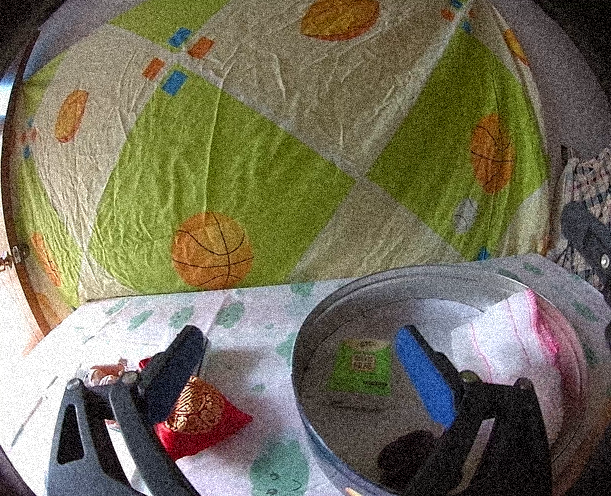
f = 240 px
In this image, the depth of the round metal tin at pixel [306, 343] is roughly 19.7 centimeters.
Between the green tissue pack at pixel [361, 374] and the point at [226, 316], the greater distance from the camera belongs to the point at [226, 316].
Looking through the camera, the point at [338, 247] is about 38.1 centimeters away.
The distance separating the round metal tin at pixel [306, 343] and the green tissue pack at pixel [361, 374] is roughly 5.6 centimeters.
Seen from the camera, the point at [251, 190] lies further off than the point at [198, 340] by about 21.8 centimeters.
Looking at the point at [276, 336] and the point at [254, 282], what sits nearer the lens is the point at [276, 336].
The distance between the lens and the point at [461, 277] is 23.9 centimeters.
